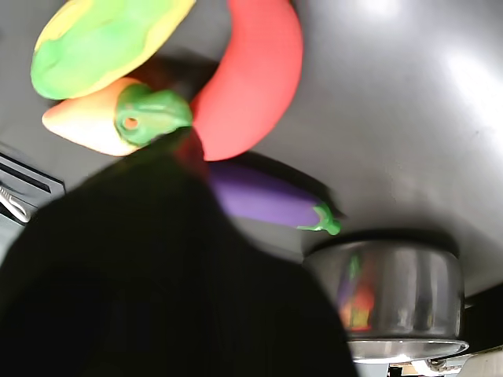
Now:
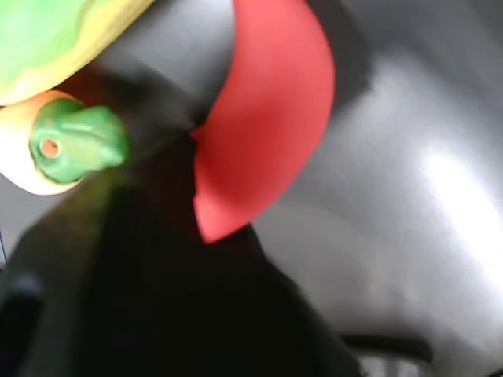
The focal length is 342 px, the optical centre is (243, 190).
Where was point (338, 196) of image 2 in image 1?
[352, 94]
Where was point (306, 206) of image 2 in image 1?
[331, 103]
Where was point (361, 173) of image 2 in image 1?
[366, 77]
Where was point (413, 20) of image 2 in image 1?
out of view
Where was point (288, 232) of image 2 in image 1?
[321, 124]
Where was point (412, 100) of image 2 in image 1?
[392, 26]
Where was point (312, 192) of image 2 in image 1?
[333, 92]
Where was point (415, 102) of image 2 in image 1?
[395, 27]
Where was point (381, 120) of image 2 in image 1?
[373, 41]
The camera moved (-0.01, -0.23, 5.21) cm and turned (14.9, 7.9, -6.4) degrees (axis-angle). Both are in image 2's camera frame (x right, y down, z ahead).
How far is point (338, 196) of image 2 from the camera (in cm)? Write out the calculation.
Match in image 1: (352, 94)
Lens distortion: too large to triangulate
Depth by eye ≈ 12.6 cm
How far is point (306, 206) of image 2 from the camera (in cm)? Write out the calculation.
Match in image 1: (331, 103)
Lens distortion: too large to triangulate
Depth by eye ≈ 13.2 cm
